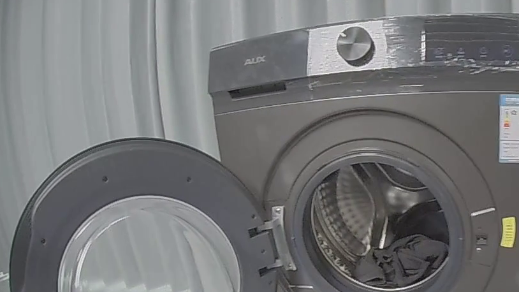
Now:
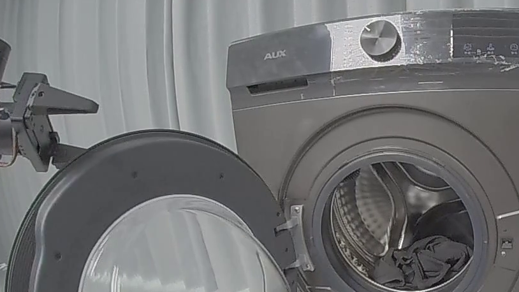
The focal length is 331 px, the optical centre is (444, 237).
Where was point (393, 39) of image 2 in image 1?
[367, 45]
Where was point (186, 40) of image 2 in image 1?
[169, 46]
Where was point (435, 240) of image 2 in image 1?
[415, 238]
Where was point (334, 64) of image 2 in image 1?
[311, 69]
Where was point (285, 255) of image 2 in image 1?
[263, 256]
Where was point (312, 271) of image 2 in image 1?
[294, 270]
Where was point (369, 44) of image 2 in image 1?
[344, 49]
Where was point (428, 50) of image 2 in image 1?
[401, 55]
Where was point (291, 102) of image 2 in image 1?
[271, 107]
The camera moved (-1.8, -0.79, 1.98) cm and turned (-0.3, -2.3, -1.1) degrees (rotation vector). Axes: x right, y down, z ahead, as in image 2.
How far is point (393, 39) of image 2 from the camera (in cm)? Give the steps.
In image 1: (367, 45)
Lens distortion: too large to triangulate
Depth by eye ≈ 43.4 cm
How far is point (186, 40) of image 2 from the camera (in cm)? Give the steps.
In image 1: (169, 46)
Lens distortion: too large to triangulate
Depth by eye ≈ 89.4 cm
